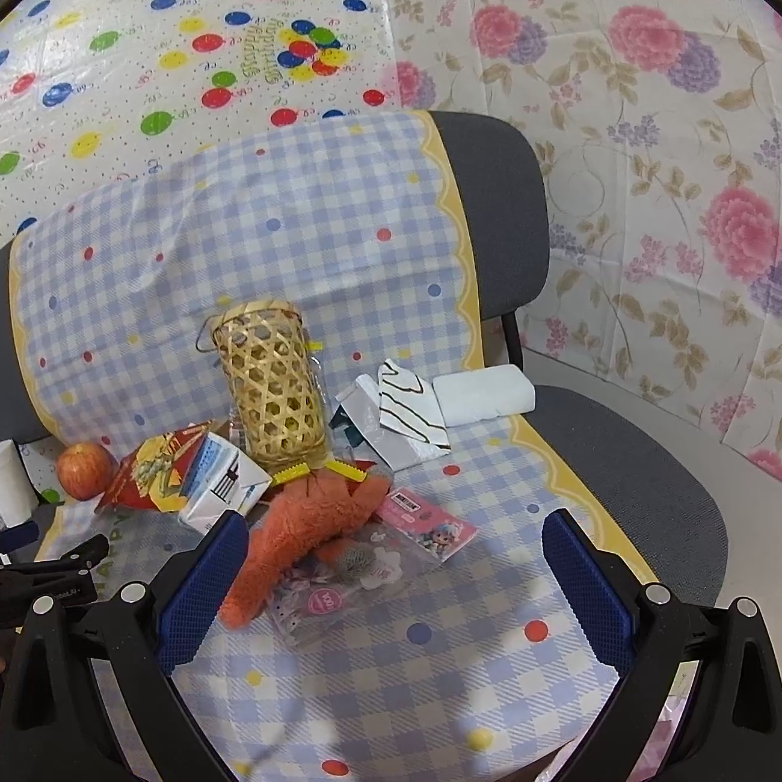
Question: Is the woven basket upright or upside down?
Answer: The woven basket is standing upright, leaning back a little.

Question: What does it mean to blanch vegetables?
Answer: Boil briefly, then chill in ice water

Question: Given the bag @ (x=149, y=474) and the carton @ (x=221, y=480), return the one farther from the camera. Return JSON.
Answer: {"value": "bag"}

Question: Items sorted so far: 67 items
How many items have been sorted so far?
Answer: So far, 67 items have been sorted.

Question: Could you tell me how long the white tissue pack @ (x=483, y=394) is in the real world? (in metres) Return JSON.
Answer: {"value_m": 0.103}

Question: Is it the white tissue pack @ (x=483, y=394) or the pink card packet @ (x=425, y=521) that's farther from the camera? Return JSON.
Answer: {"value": "white tissue pack"}

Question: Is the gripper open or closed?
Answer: The gripper is open.

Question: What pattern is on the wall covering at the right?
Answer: Pink and purple flowers

